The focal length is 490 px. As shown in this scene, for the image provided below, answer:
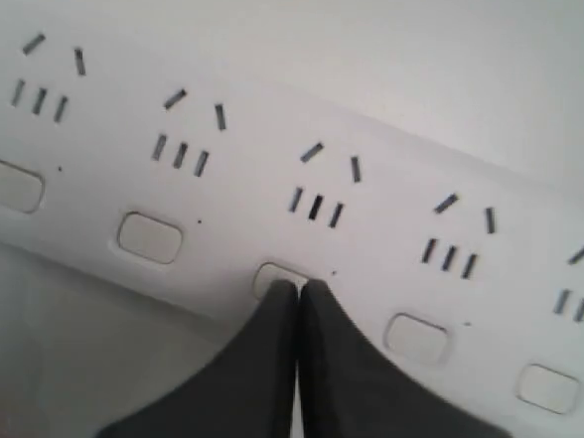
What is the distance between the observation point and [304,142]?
140mm

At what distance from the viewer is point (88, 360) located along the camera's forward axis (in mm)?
170

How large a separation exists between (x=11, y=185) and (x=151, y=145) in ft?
0.131

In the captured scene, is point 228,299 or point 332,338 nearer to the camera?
point 332,338

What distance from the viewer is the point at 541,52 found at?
0.540 ft

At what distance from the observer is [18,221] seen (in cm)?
13.9

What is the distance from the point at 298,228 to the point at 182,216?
34 millimetres

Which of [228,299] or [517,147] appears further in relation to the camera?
[517,147]

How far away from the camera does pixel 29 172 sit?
0.449ft

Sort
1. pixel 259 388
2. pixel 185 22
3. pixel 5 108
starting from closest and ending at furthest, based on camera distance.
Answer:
pixel 259 388 < pixel 5 108 < pixel 185 22

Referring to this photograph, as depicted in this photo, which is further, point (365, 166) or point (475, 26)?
point (475, 26)

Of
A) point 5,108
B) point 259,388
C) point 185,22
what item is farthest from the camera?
point 185,22

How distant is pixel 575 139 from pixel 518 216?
0.149ft

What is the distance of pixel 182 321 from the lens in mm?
169

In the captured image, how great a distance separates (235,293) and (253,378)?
0.071 meters

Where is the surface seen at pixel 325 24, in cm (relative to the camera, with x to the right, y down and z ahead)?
(1.1, -6.5, 16.1)

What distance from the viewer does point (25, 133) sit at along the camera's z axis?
0.445 feet

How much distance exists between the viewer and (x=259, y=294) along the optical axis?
0.472 ft

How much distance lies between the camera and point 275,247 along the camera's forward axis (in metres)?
0.143

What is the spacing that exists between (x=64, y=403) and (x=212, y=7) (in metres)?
0.142

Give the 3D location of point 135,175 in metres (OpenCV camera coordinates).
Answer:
(-0.044, -0.012, 0.138)

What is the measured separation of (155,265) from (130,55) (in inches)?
2.34

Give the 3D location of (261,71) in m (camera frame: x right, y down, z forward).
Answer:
(-0.010, -0.049, 0.161)
